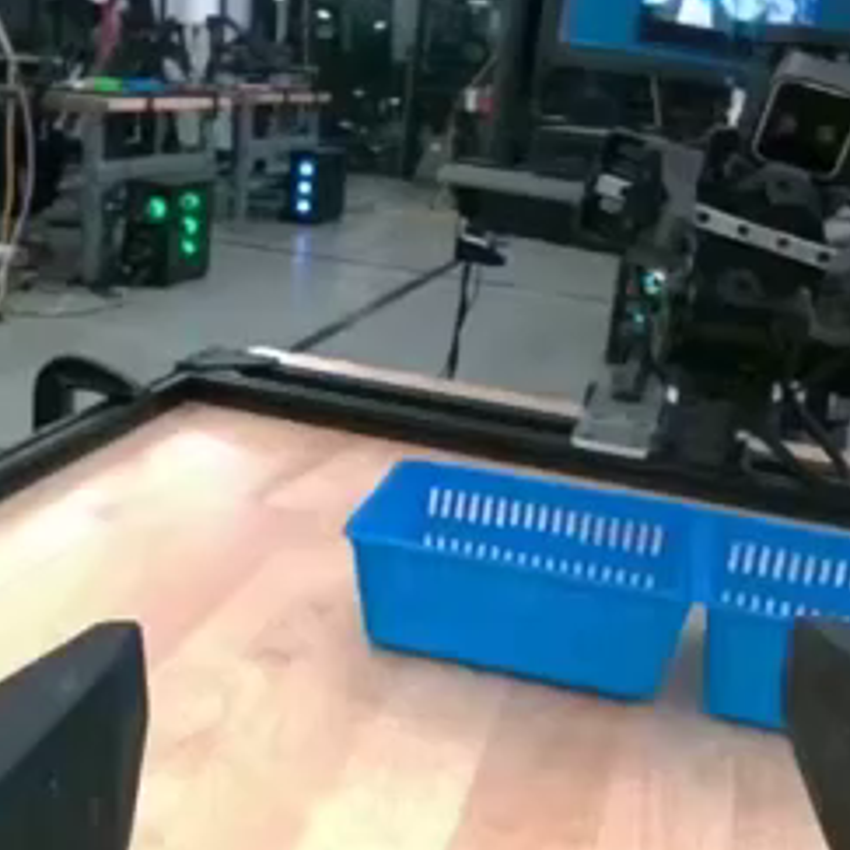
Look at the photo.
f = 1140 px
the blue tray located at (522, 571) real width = 139 mm
